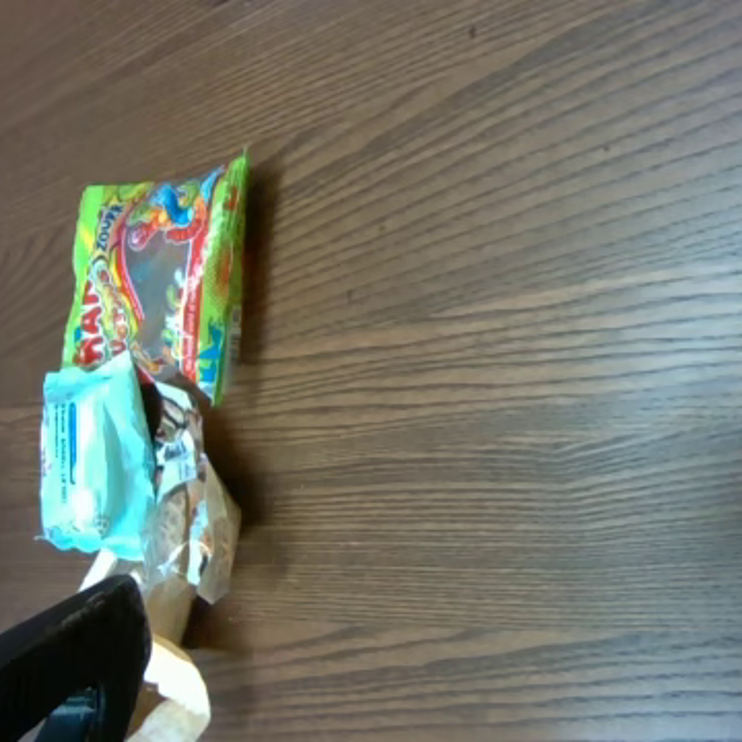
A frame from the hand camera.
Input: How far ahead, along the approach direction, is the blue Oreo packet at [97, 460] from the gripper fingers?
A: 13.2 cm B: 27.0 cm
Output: B: 27.0 cm
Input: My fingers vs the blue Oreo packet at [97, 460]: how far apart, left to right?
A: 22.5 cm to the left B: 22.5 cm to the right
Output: A: 22.5 cm to the left
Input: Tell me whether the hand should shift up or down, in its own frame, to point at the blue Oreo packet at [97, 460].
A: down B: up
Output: A: down
